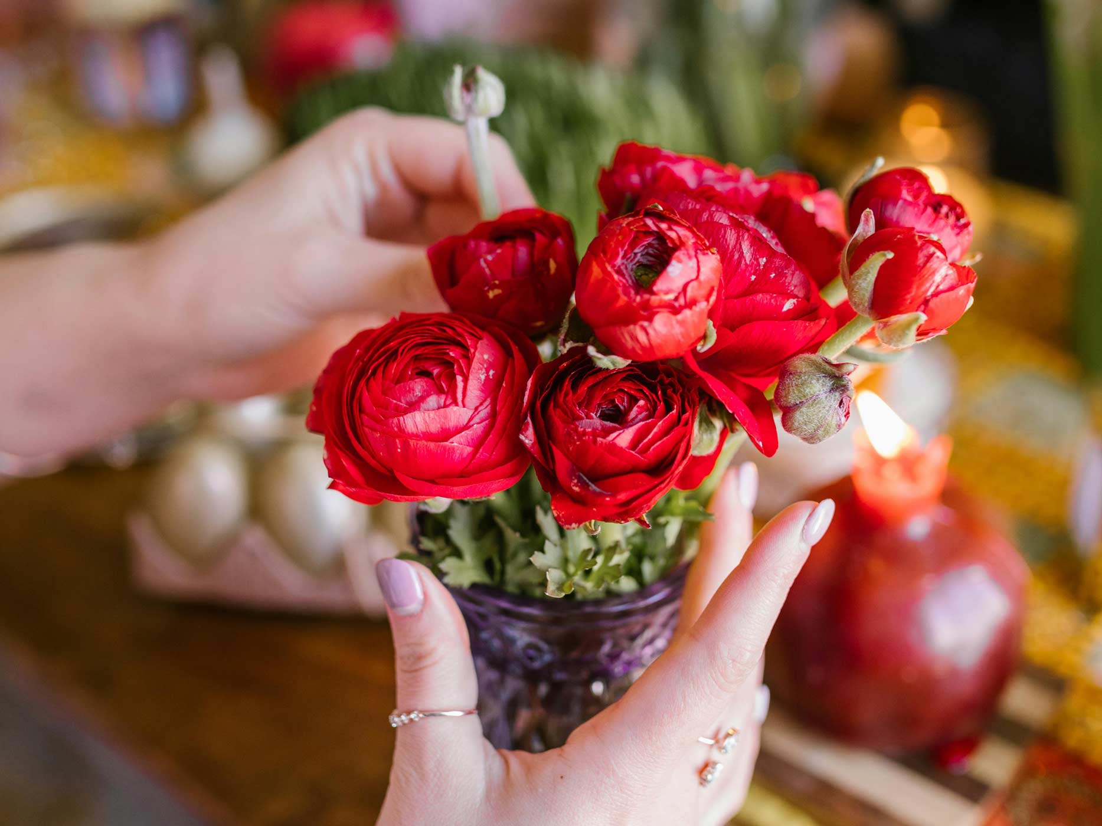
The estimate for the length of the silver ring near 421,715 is 0.022 metres.
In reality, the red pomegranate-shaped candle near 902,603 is 0.099 metres wide.
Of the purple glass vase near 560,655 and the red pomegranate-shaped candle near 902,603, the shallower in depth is the purple glass vase.
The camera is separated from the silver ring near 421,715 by 0.343 metres.
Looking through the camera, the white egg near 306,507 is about 0.514 metres away.
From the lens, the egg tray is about 0.521 metres away.
